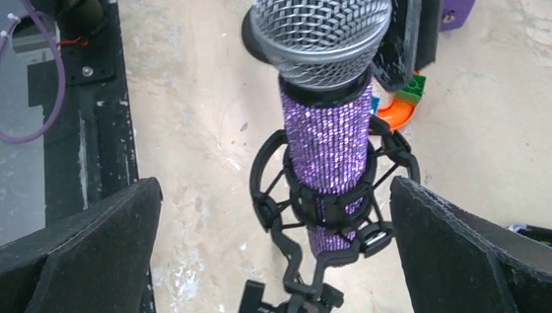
- the point at (462,290) distance from lens: 9.3cm
- depth offset the point at (224,91) relative to the point at (480,291): 48.8cm
- camera range to the point at (11,237): 49.9cm
- the point at (106,17) observed depth: 60.4cm
- closest between the point at (481,284) and the point at (213,122): the point at (481,284)
- estimated 3D distance, the point at (480,291) to the point at (213,122): 49.3cm
